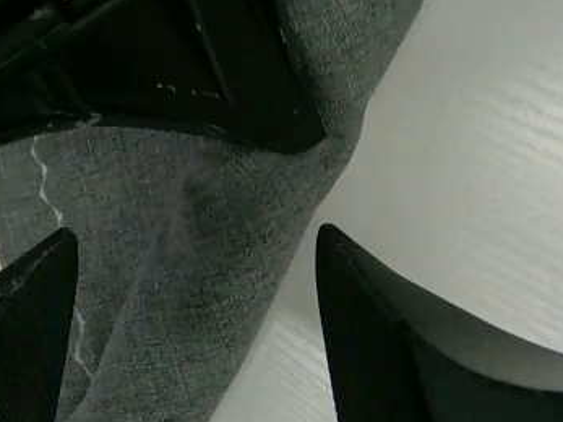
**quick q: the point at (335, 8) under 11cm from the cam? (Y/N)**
N.

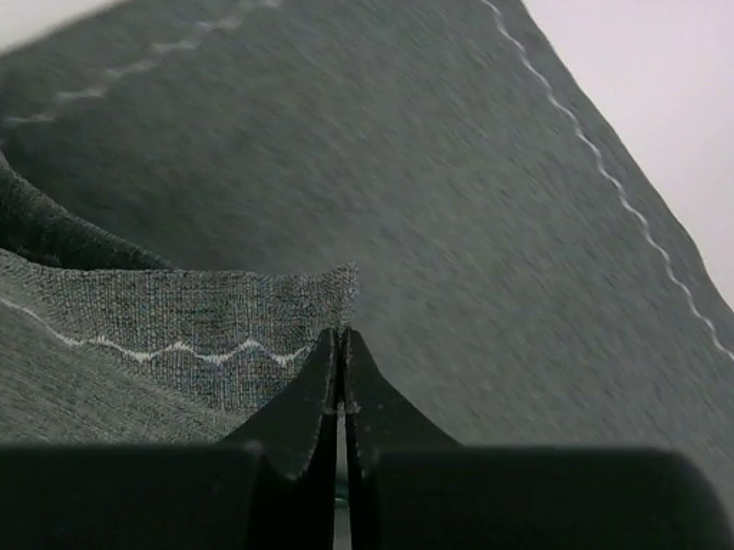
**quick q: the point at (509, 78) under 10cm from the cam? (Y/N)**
N.

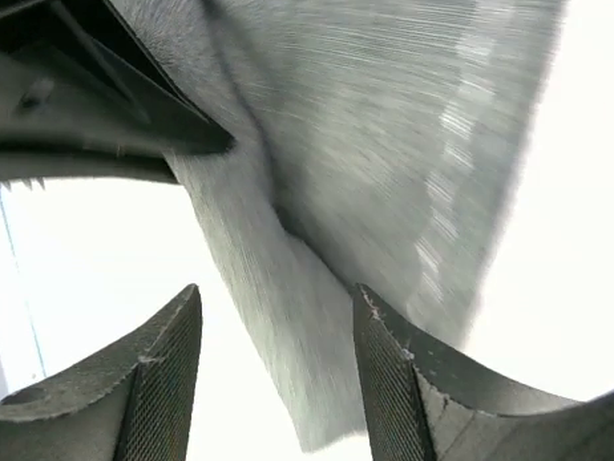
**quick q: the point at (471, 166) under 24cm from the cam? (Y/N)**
Y.

